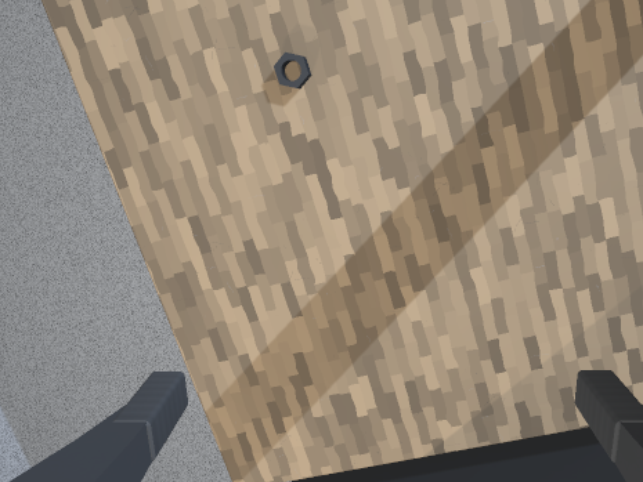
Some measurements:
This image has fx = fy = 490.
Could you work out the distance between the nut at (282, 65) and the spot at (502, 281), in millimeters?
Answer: ~265 mm.
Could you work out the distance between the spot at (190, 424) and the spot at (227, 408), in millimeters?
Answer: ~1081 mm.
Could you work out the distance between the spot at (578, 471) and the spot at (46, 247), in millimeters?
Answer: ~1366 mm.
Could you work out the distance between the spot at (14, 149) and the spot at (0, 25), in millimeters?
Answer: ~304 mm.
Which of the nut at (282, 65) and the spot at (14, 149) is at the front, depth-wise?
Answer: The nut at (282, 65).
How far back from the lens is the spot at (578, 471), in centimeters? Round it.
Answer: ~55 cm.
